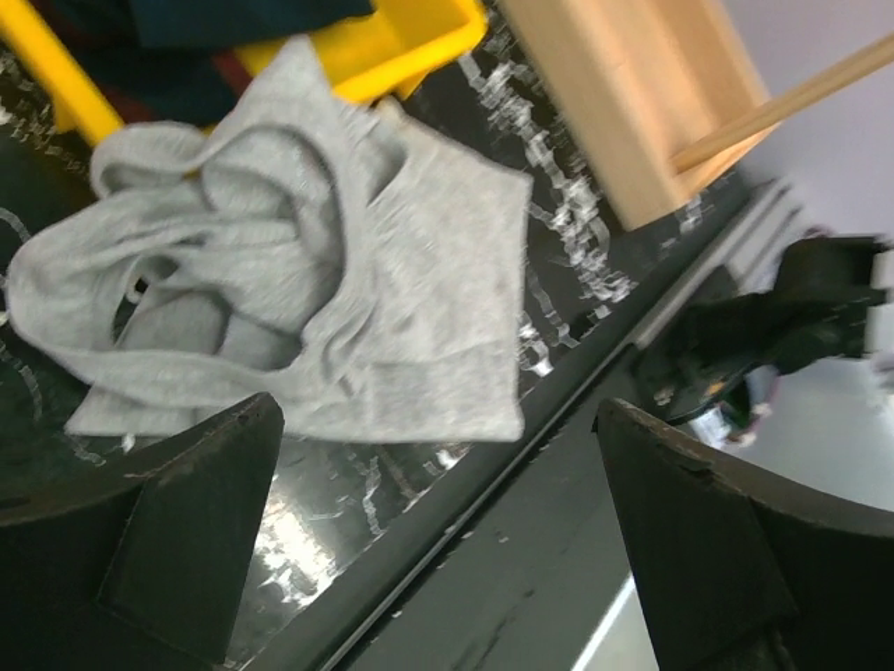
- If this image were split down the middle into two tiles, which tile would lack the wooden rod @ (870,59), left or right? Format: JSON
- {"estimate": "left"}
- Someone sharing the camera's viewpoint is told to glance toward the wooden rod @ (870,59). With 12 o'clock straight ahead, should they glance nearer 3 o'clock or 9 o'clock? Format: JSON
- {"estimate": "3 o'clock"}
